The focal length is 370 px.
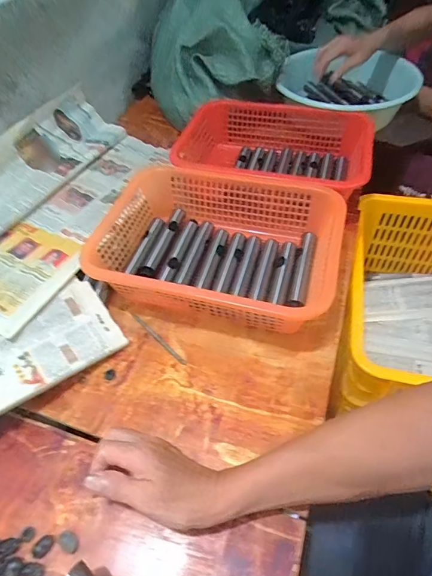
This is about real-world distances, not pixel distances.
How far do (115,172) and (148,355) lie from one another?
416mm

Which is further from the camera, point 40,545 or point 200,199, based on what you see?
point 200,199

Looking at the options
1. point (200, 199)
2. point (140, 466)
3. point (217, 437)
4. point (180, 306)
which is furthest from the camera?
point (200, 199)

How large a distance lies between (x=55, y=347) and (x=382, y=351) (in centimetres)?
63.4

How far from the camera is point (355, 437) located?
0.334m

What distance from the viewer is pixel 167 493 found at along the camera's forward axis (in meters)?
0.334

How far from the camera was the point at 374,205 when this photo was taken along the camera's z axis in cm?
75.6

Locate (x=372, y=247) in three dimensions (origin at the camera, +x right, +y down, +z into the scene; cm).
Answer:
(35.9, -9.3, 85.0)

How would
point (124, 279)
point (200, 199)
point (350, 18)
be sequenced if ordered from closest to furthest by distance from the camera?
point (124, 279), point (200, 199), point (350, 18)

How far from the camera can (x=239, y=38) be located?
716mm

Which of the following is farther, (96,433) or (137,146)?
(137,146)

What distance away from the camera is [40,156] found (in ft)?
2.267

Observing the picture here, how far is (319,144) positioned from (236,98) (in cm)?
19.5

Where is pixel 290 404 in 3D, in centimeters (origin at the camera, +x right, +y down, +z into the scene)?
(9.1, 14.2, 45.1)

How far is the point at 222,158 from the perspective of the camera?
83.4 centimetres

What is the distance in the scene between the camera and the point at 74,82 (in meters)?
0.762

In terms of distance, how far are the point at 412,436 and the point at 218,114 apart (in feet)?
2.220

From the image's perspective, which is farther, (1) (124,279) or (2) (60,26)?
(2) (60,26)

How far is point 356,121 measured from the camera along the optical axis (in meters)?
0.713

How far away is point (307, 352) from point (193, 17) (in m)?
0.767

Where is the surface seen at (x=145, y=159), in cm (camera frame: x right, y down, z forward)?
(-14.8, -27.0, 77.9)

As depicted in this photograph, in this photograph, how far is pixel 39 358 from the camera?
1.540 ft

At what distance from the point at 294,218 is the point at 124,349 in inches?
13.21
